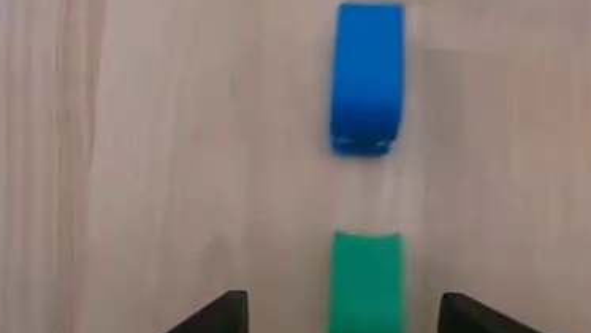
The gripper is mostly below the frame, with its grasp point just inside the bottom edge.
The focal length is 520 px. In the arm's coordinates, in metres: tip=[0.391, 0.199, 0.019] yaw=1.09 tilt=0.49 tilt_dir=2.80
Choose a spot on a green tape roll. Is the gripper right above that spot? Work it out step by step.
Green tape roll: at (369, 290)
Going straight down, the gripper lands at: (350, 315)
Gap right in the picture ~ 0.004 m
Gap up in the picture ~ 0.005 m
Picture right, in the arm's axes = (cos(yaw), sin(yaw)) = (cos(1.09), sin(1.09)) = (0.462, 0.887)
Picture up, in the arm's axes = (-sin(yaw), cos(yaw)) = (-0.887, 0.462)
Move = gap right * picture right + gap up * picture up = 0.004 * (0.462, 0.887) + 0.005 * (-0.887, 0.462) = (-0.003, 0.006) m
Goal = tip + move = (0.391, 0.199) + (-0.003, 0.006) = (0.388, 0.205) m
Length of the move = sqrt((-0.003)**2 + 0.006**2) = 0.007 m
Lined up (within 0.02 m)? 0.007 < 0.02, so yes
